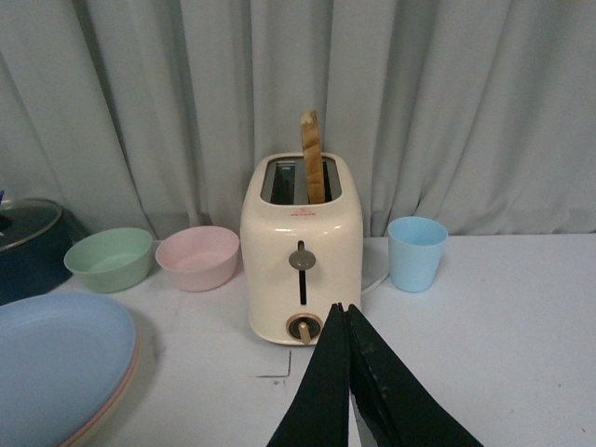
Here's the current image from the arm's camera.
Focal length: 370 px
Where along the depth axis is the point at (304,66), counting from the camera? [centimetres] Roughly 46.5 cm.
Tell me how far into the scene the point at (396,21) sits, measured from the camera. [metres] Its depth is about 0.436 m.
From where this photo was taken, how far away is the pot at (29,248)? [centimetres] The pot at (29,248) sits about 48.0 cm away.
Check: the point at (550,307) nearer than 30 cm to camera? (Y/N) N
